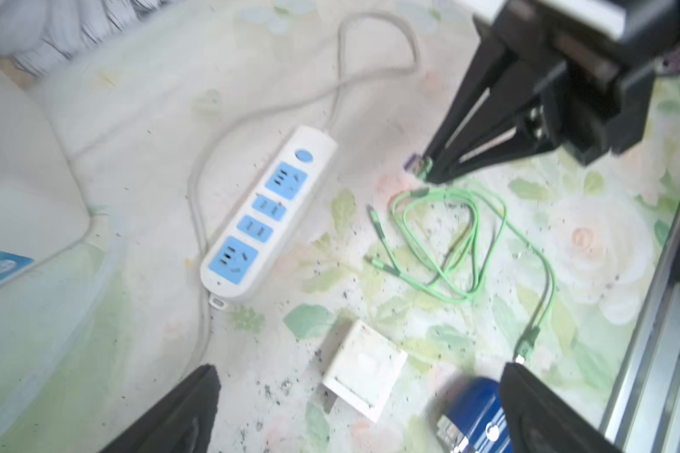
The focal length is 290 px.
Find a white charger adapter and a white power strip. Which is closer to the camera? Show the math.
White charger adapter: at (365, 371), depth: about 24.3 cm
White power strip: at (271, 211), depth: about 29.2 cm
Depths: 24.3 < 29.2
Closer to the camera: white charger adapter
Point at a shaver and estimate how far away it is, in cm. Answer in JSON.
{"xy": [473, 426], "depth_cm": 23.0}
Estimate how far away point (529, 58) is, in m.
0.152
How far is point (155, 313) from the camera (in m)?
0.276
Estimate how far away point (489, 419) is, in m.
0.233
